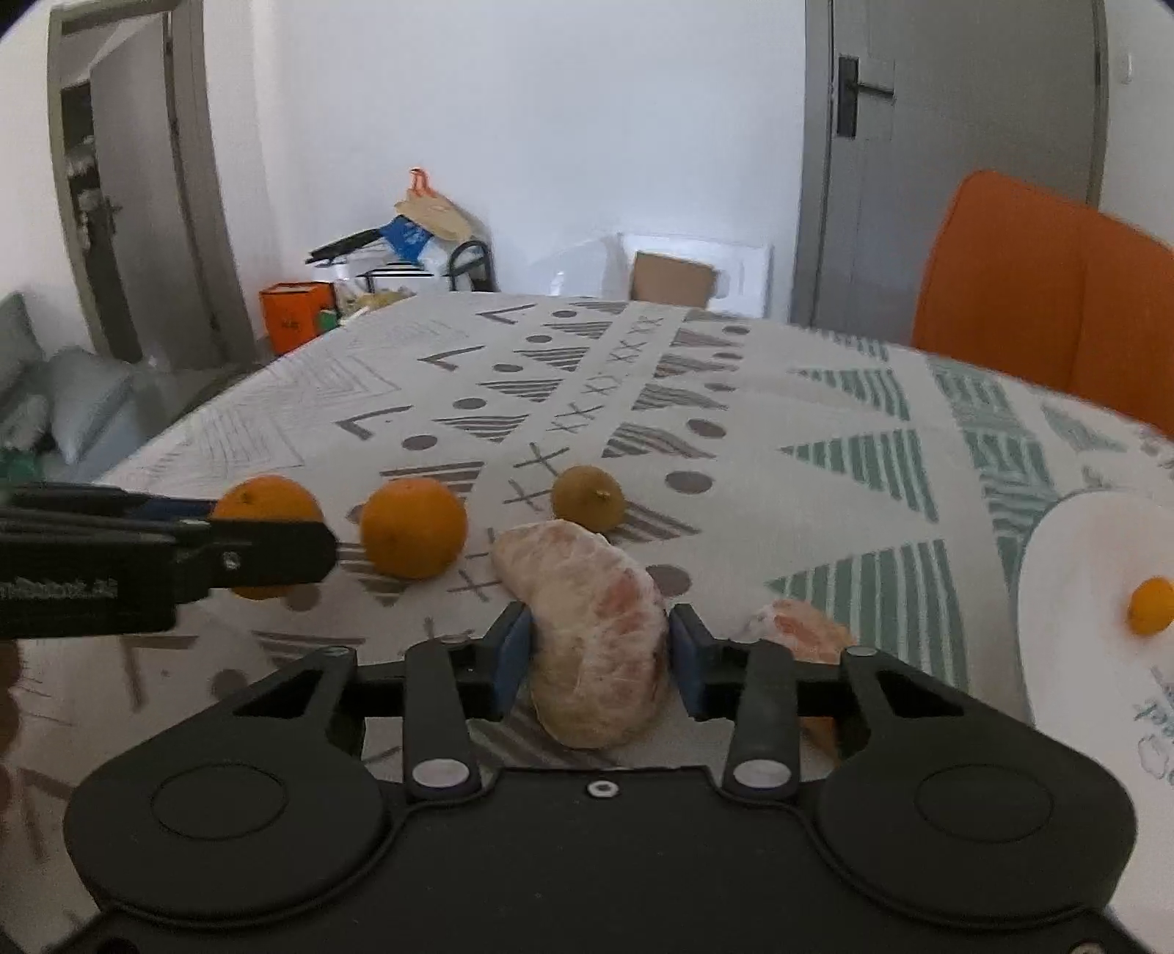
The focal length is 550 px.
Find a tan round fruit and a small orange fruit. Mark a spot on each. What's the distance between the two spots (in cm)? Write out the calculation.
Tan round fruit: at (588, 498), depth ≈ 19.3 cm
Small orange fruit: at (413, 525), depth ≈ 17.5 cm
Difference across the image ≈ 5.9 cm
Depth difference = 19.3 - 17.5 = 1.8 cm
Straight-line distance = sqrt(difference across the image^2 + depth difference^2) = sqrt(5.9^2 + 1.8^2) = 6.2 cm
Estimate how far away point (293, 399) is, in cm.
31.2
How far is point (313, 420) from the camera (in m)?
0.287
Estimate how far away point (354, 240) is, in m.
1.698
